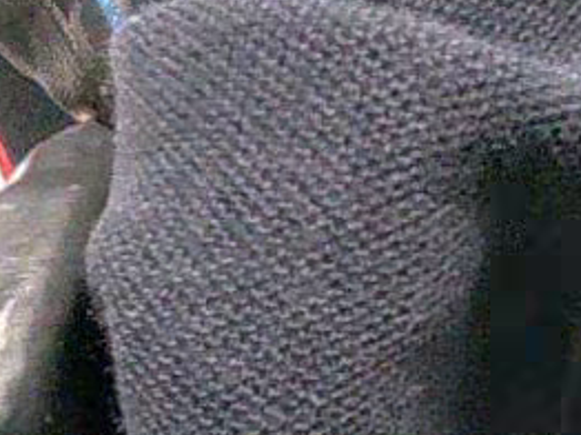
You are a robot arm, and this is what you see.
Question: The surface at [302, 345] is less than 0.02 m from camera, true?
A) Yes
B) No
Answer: B)

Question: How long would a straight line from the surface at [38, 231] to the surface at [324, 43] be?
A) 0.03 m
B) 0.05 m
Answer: A)

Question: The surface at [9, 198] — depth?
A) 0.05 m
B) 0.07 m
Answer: B)

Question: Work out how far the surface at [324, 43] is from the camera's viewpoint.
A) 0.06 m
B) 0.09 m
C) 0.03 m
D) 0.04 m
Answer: A)

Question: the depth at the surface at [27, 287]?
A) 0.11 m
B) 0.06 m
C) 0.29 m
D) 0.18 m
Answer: B)

